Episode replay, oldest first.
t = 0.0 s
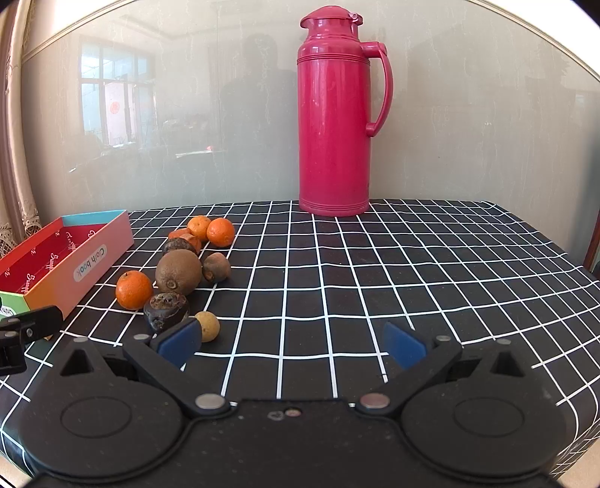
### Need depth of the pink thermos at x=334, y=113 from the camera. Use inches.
16

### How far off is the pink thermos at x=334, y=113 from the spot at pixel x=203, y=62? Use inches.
12

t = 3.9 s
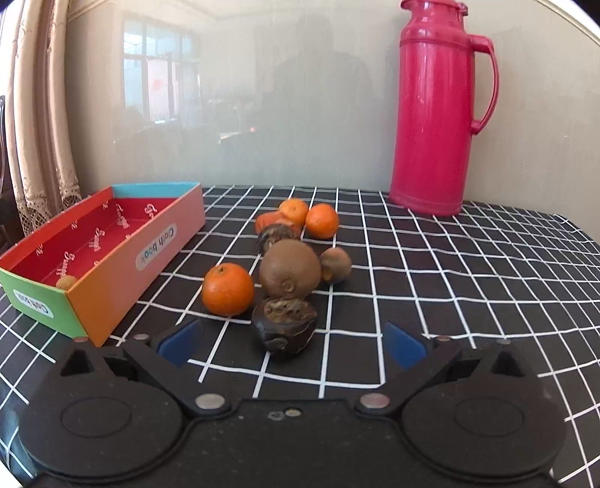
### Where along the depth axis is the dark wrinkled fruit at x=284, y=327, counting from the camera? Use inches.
7

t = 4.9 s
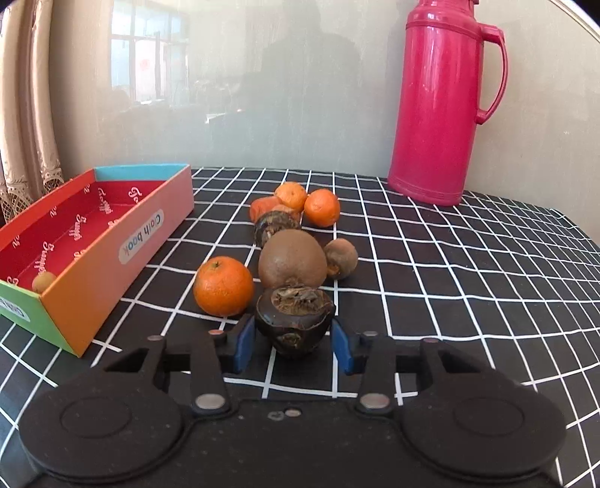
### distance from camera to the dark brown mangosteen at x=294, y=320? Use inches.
5

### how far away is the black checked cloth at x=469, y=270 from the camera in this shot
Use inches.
10

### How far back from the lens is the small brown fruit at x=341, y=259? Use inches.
8

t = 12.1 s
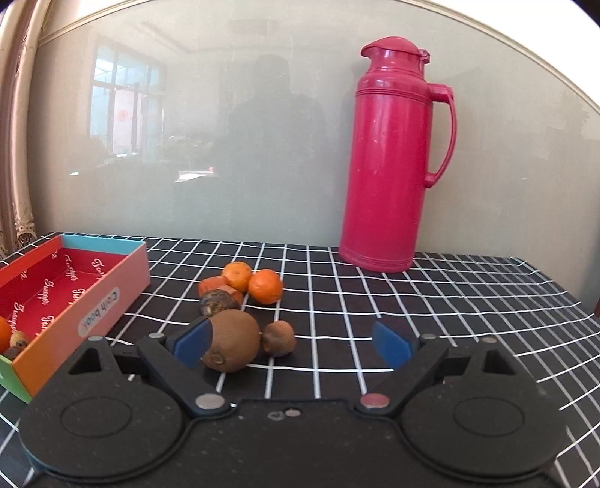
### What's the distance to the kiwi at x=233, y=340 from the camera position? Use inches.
8

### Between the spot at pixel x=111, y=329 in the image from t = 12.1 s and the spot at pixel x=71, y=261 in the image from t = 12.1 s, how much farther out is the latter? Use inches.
3

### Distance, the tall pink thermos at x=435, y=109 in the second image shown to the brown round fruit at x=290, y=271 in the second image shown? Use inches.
13

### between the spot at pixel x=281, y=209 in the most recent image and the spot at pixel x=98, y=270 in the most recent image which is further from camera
spot at pixel x=281, y=209 in the most recent image

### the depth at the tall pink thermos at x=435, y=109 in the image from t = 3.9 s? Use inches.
13

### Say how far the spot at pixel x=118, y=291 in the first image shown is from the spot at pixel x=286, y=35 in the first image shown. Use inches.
21

